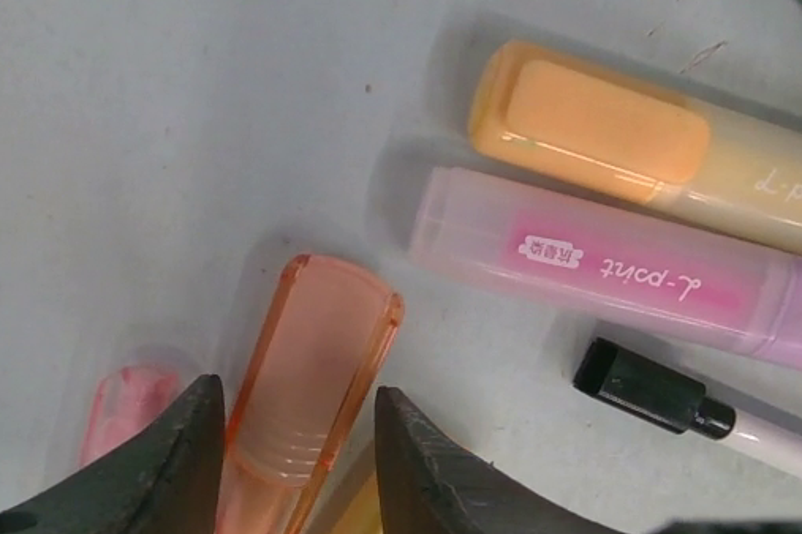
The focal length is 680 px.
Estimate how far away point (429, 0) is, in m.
0.145
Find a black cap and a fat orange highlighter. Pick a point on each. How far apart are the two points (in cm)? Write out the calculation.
Black cap: at (625, 379), depth: about 14.8 cm
Fat orange highlighter: at (673, 154), depth: about 13.6 cm
Difference across the image: about 4.7 cm
Depth difference = 14.8 - 13.6 = 1.2 cm
Total distance = sqrt(difference across the image^2 + depth difference^2) = sqrt(4.7^2 + 1.2^2) = 4.9 cm
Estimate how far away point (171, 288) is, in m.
0.153
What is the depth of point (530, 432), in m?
0.160
